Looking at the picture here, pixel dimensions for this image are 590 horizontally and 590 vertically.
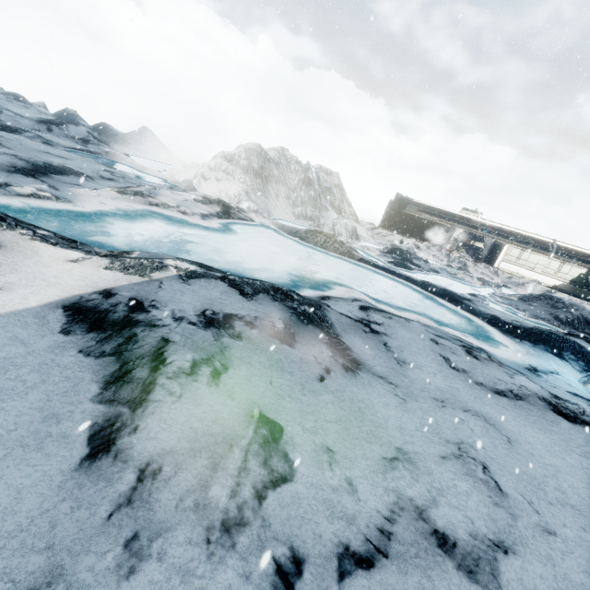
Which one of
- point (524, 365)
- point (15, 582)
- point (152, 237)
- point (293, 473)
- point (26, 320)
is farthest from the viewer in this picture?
point (152, 237)

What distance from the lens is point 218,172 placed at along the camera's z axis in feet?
76.1

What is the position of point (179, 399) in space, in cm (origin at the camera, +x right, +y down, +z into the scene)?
(-133, 120, 340)

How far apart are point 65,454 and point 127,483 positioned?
654 millimetres

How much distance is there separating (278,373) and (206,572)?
8.27ft

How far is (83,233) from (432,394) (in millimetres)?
10647

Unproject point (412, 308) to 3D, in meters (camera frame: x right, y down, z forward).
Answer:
(4.98, 0.57, 12.49)

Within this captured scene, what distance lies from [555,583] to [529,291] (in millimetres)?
31613

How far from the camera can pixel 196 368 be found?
12.7ft

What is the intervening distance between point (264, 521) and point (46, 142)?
31169mm

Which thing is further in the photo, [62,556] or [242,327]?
[242,327]

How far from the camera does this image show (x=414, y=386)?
580 cm

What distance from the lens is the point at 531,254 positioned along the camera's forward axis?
102 ft

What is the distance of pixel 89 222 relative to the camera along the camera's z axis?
33.4ft

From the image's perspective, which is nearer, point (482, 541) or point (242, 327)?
point (482, 541)

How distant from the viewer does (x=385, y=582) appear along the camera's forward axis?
2.50 meters

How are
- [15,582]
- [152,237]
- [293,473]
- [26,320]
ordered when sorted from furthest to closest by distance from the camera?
1. [152,237]
2. [26,320]
3. [293,473]
4. [15,582]

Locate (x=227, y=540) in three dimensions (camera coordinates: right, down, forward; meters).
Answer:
(-0.53, 1.93, 2.32)

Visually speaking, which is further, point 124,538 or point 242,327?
point 242,327

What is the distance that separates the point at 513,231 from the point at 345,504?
40.6 meters

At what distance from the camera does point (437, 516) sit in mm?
3178

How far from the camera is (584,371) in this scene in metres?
10.2

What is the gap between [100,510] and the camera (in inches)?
90.3
